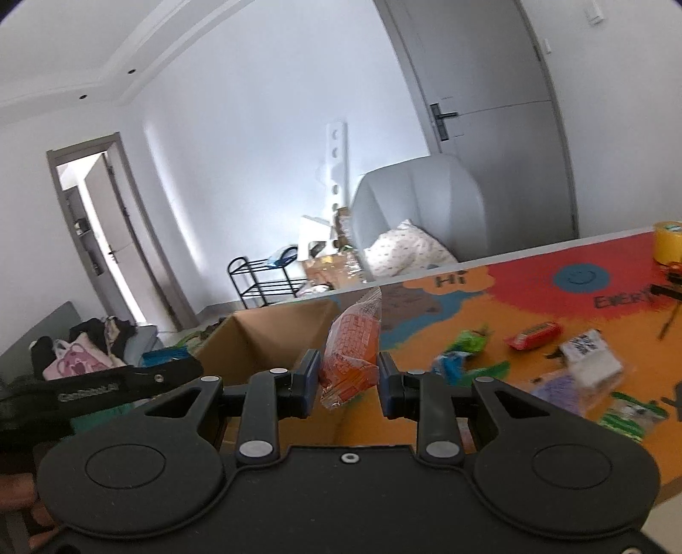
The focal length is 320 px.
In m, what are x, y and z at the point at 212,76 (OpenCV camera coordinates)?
(-1.022, -1.525, 1.847)

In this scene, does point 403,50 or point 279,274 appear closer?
point 403,50

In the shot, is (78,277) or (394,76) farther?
(78,277)

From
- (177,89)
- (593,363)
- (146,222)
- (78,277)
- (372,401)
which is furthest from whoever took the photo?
(146,222)

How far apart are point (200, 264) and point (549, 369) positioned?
2.89m

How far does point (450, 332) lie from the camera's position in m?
0.39

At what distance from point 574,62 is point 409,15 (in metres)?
0.99

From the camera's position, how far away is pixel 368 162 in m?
1.88

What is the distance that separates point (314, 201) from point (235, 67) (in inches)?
46.74

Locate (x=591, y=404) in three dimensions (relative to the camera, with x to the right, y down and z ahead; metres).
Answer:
(0.206, 0.105, 0.198)

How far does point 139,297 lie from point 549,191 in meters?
3.74

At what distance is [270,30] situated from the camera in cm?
160.2

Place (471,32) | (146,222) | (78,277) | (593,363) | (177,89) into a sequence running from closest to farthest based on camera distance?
1. (593,363)
2. (471,32)
3. (78,277)
4. (177,89)
5. (146,222)

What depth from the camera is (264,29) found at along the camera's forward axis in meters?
1.60

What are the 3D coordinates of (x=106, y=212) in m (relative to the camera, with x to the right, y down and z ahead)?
(-2.447, -0.687, 2.447)

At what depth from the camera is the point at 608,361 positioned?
212mm

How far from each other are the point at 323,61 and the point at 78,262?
2251 mm

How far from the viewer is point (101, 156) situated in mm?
2142

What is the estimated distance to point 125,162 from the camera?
2187mm

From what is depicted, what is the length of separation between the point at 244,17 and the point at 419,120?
1.48 metres

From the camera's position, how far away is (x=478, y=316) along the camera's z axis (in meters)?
0.39

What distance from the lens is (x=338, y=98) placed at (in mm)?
1734

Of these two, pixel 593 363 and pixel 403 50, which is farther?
pixel 403 50
